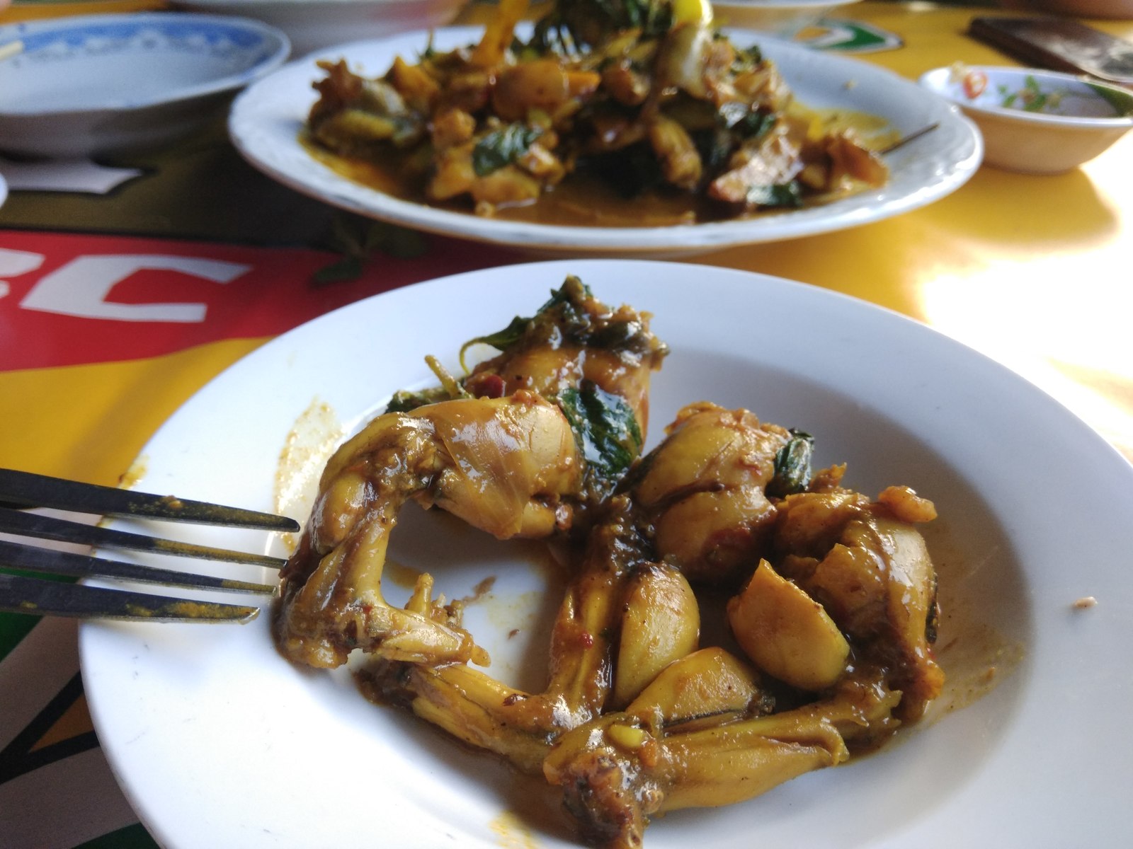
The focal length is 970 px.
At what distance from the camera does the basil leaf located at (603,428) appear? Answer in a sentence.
From where the picture was taken, the basil leaf located at (603,428) is about 22 cm away.
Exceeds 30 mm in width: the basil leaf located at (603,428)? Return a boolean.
False
